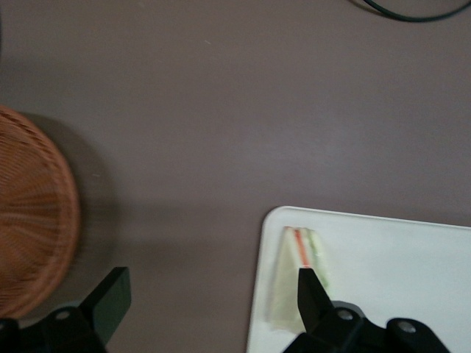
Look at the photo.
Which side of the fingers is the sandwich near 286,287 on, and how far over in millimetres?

right: 86 millimetres

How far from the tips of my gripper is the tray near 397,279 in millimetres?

383 millimetres

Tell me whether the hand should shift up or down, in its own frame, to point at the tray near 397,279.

down

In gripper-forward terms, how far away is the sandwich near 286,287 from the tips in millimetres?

234 millimetres

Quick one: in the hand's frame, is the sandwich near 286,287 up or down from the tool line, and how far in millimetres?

down: 146 millimetres

